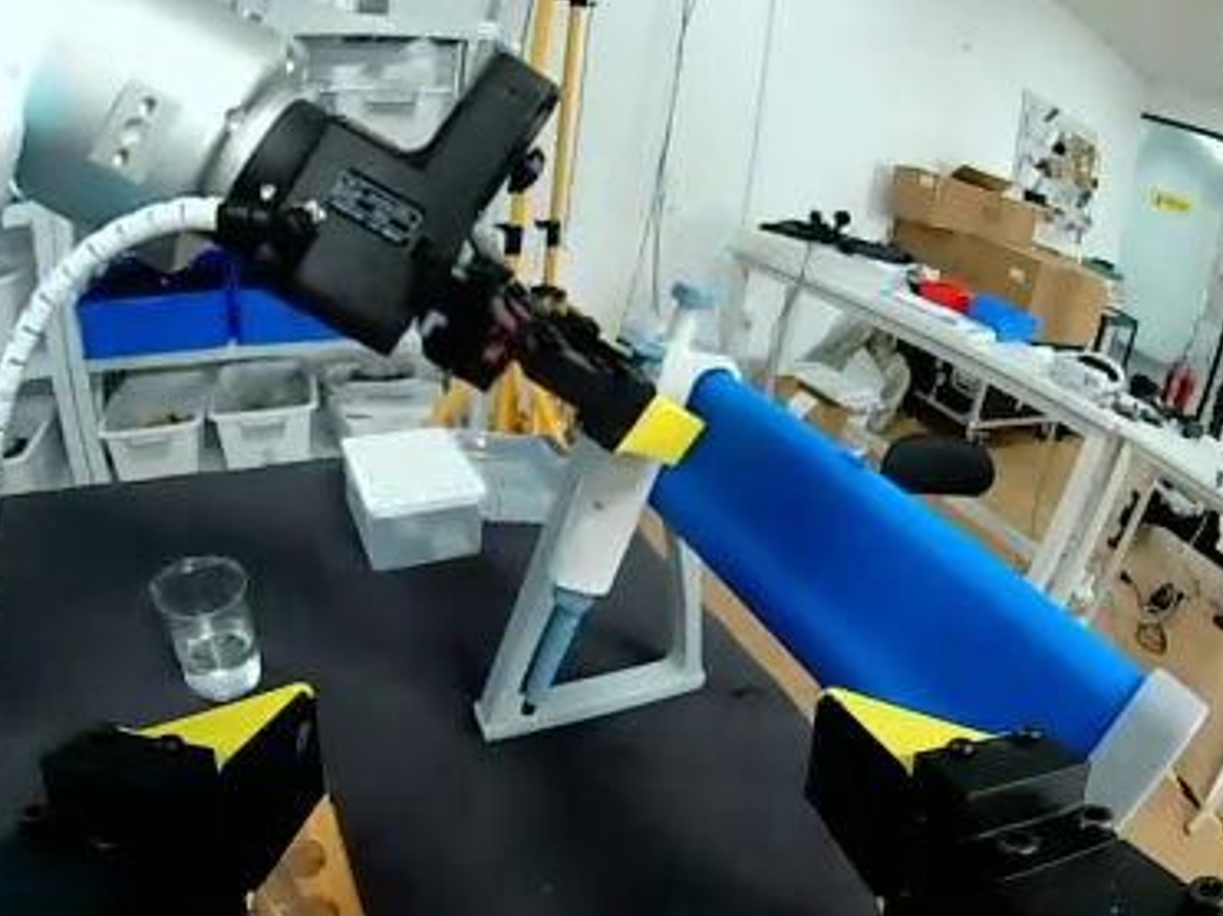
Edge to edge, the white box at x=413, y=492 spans 11 centimetres.
